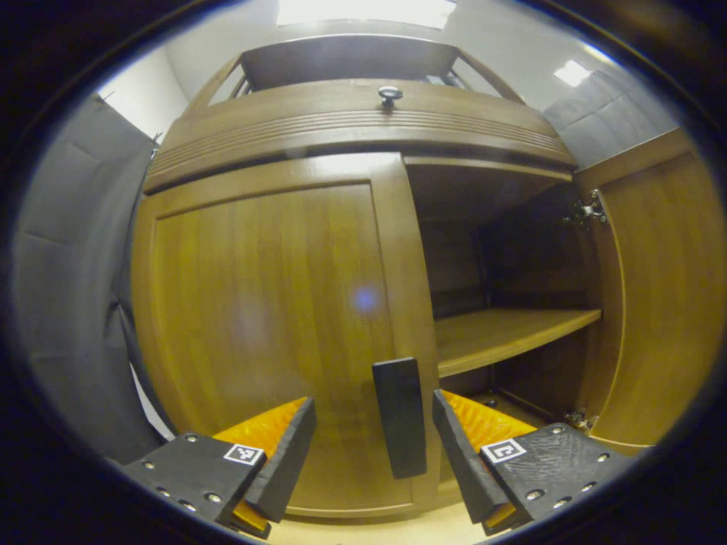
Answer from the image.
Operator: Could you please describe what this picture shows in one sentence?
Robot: A gripper with black and orange fingers is in front of a wooden cabinet whose left door is closed and whose right door is open, showing a shelf inside.
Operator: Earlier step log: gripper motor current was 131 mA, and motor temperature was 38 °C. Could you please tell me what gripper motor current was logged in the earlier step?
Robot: The logged gripper motor current was 131 mA.
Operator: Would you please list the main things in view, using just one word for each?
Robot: Cabinet, doors, shelf, knob, handle, hinges, gripper
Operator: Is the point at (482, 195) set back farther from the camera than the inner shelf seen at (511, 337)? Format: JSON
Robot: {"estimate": true}
